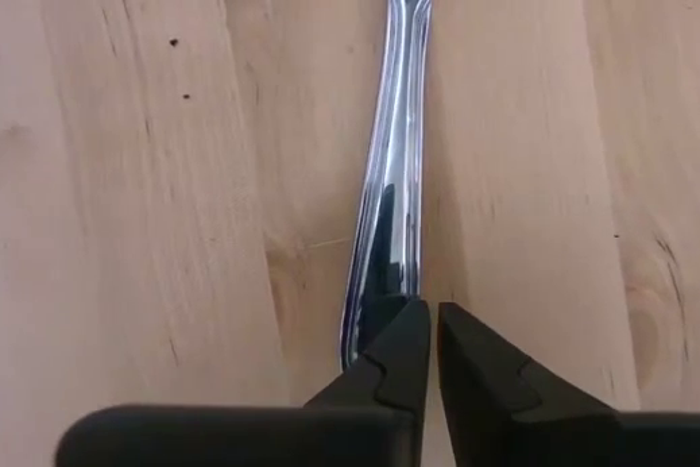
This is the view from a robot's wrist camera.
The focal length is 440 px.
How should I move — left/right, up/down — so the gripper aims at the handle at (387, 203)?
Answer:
left: 0.5 in and up: 1.2 in
